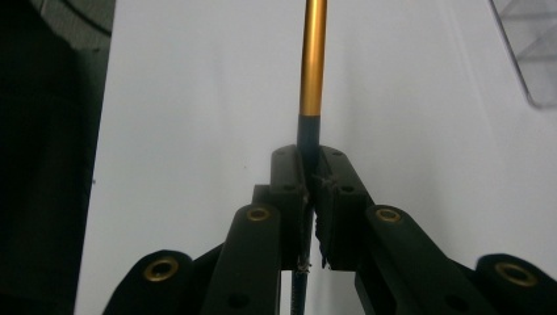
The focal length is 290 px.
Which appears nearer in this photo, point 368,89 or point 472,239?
point 472,239

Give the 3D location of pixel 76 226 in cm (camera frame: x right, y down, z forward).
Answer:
(-14.2, 4.9, 20.0)

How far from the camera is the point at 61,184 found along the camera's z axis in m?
0.206

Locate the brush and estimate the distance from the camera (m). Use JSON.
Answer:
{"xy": [313, 59], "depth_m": 0.073}

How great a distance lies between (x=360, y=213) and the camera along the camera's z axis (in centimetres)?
7.2

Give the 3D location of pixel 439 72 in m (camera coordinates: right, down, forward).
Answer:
(0.126, -0.066, 0.221)

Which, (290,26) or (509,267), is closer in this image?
(509,267)

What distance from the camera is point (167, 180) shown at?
199mm

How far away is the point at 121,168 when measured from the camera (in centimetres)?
20.3

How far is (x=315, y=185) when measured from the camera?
0.277ft

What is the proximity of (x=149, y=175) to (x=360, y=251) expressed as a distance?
0.170 m

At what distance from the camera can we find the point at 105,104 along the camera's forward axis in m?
0.220

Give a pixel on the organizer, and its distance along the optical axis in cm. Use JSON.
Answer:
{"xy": [535, 45], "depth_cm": 20.4}

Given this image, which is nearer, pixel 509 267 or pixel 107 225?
pixel 509 267

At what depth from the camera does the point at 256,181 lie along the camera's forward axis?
0.197 metres

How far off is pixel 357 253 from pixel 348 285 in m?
0.116

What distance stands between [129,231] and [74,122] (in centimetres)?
10.5

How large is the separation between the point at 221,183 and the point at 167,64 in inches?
4.34

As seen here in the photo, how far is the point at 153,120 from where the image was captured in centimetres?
21.5
